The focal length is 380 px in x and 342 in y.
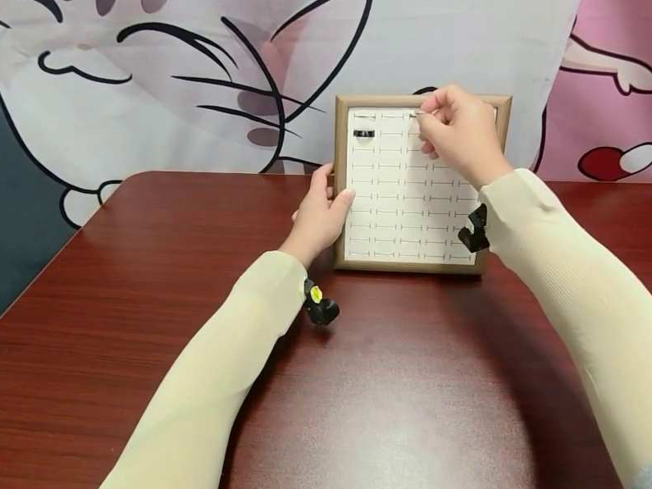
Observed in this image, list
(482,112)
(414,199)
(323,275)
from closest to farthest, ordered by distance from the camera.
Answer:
(482,112), (414,199), (323,275)

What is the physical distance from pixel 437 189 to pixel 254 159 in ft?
1.19

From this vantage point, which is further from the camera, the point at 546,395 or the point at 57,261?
the point at 57,261

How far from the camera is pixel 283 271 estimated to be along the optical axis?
385mm

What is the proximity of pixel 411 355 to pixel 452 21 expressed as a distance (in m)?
0.47

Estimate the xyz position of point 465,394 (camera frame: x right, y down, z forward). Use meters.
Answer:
(0.143, 0.171, 0.383)

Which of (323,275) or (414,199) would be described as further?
(323,275)

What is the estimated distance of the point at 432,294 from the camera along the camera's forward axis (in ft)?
1.60

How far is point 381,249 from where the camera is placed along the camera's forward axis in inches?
19.43

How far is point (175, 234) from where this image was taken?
2.026 feet

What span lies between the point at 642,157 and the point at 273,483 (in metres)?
0.74

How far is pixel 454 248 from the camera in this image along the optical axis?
48.1cm

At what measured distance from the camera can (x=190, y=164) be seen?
720 mm

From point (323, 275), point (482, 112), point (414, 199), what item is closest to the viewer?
point (482, 112)

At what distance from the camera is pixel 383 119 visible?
1.474 ft

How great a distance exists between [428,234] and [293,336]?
21.7 cm

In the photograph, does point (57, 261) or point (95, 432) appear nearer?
point (95, 432)

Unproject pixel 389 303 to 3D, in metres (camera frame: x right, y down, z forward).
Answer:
(0.082, 0.084, 0.481)

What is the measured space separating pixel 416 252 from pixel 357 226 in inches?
3.33

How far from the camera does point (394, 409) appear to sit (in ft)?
1.23

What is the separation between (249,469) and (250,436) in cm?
3.1

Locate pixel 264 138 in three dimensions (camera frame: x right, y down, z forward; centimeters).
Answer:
(-10.3, -19.7, 65.6)

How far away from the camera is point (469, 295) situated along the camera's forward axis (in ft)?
1.58
